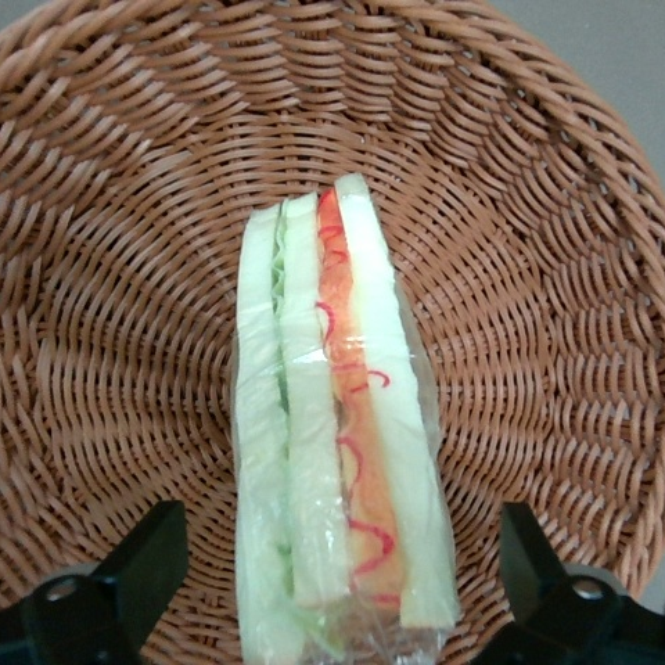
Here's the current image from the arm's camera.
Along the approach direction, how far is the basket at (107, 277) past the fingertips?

6.2cm

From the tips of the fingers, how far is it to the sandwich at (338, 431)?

4.3cm

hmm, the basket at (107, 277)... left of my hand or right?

left

